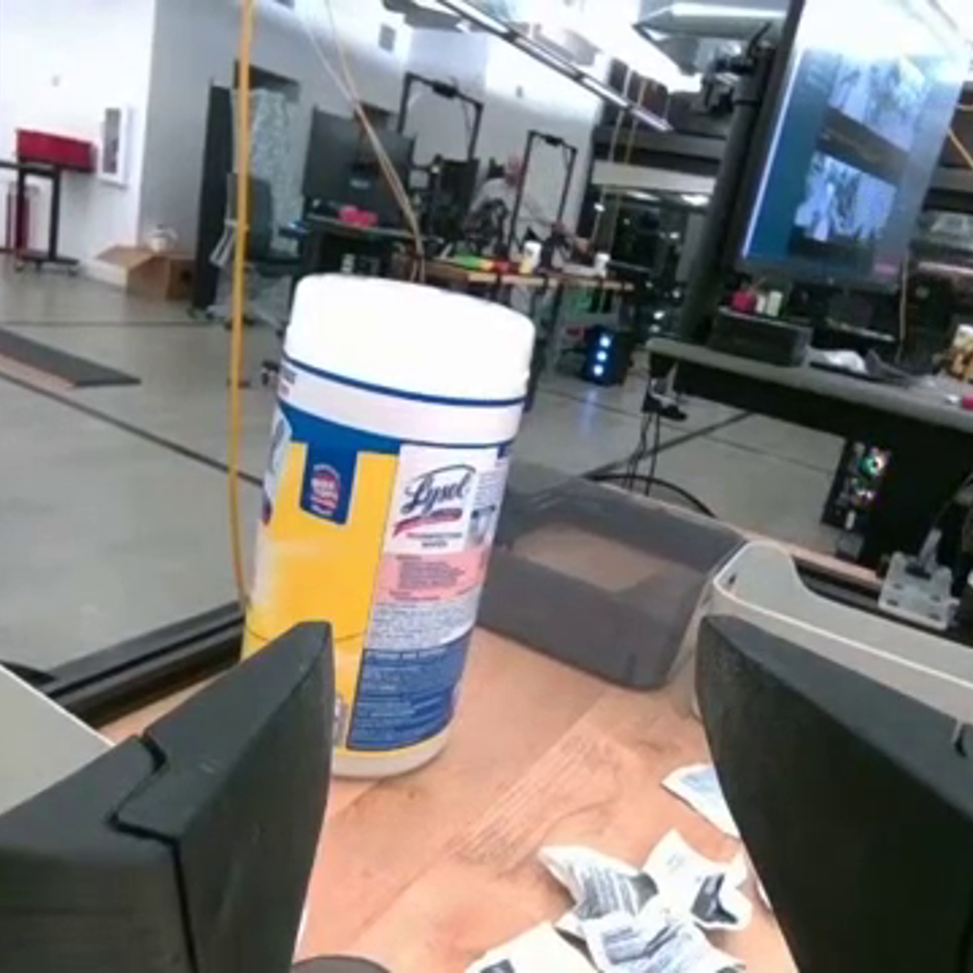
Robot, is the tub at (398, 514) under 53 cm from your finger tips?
Yes.
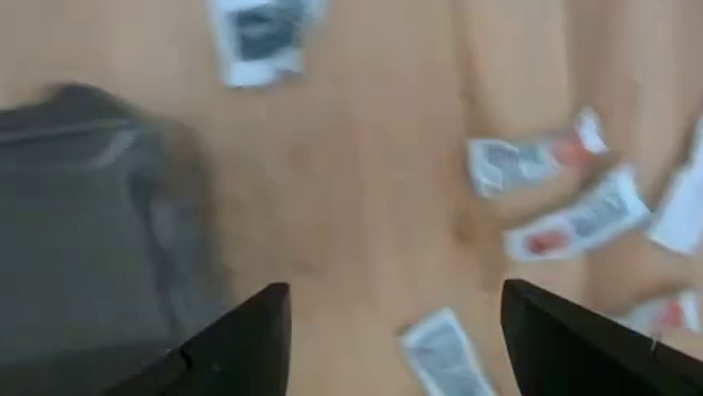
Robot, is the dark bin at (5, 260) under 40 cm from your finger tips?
Yes.
